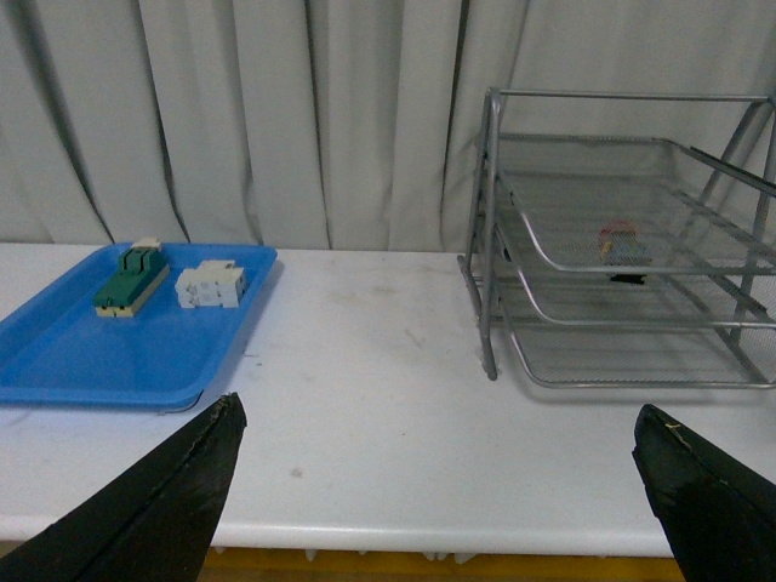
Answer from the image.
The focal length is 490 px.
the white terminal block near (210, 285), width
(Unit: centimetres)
The white terminal block near (210, 285): about 8.4 centimetres.
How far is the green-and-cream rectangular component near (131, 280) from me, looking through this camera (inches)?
Roughly 24.0 inches from the viewpoint.
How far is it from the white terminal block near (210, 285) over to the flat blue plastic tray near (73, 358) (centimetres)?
Around 16.4 centimetres.
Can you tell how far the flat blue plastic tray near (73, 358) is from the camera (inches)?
The depth is 20.4 inches.
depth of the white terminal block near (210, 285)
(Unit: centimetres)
59.3 centimetres.
